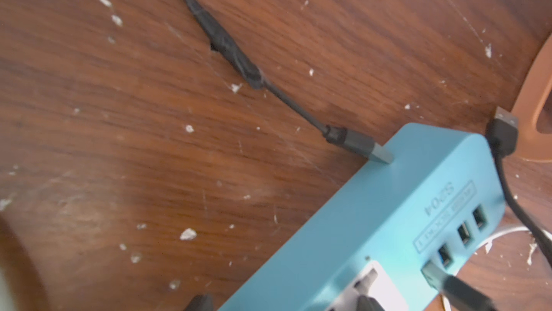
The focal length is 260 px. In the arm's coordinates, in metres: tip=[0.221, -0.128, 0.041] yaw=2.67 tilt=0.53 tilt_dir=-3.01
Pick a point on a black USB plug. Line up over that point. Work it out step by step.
Black USB plug: pixel (436, 274)
Going straight down, the gripper lands at: (281, 291)
Offset right in the image ≈ 0.057 m
Offset up in the image ≈ 0.002 m
Image right, in the arm's axes = (cos(yaw), sin(yaw)) = (cos(2.67), sin(2.67)) = (-0.891, 0.454)
Image up, in the arm's axes = (-sin(yaw), cos(yaw)) = (-0.454, -0.891)
Move = offset right · image right + offset up · image up = 0.057 · (-0.891, 0.454) + 0.002 · (-0.454, -0.891) = (-0.052, 0.024) m
Target = tip + move = (0.221, -0.128) + (-0.052, 0.024) = (0.169, -0.104) m
Length of the move = √((-0.052)² + 0.024²) = 0.057 m
Lined up already (within 0.02 m)? 0.057 ≥ 0.02, so no
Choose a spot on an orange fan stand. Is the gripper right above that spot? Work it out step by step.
Orange fan stand: pixel (544, 70)
Going straight down, the gripper lands at: (281, 291)
Offset right in the image ≈ 0.178 m
Offset up in the image ≈ 0.081 m
Image right, in the arm's axes = (cos(yaw), sin(yaw)) = (cos(2.67), sin(2.67)) = (-0.891, 0.454)
Image up, in the arm's axes = (-sin(yaw), cos(yaw)) = (-0.454, -0.891)
Move = offset right · image right + offset up · image up = 0.178 · (-0.891, 0.454) + 0.081 · (-0.454, -0.891) = (-0.195, 0.009) m
Target = tip + move = (0.221, -0.128) + (-0.195, 0.009) = (0.026, -0.119) m
Length of the move = √((-0.195)² + 0.009²) = 0.195 m
Lined up (within 0.02 m)? 0.195 ≥ 0.02, so no
